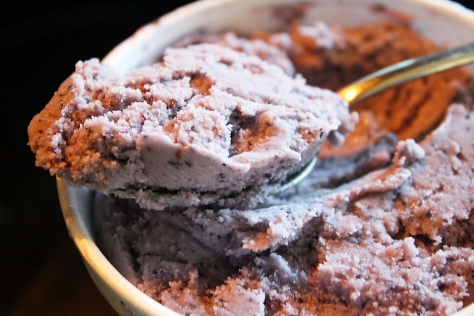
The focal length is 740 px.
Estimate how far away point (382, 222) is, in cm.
16.6
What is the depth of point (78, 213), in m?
0.16
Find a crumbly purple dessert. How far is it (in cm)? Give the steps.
Position in the image: (186, 127)
Edge pixels: (30, 136), (355, 119)
Size in the image = sqrt((355 - 30)^2 + (136 - 119)^2) = 325 px
True size ≈ 7.0 cm
Depth = focal length * true size / size in the image = 740 * 7.0 / 325 = 15.9 cm
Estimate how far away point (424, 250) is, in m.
0.16
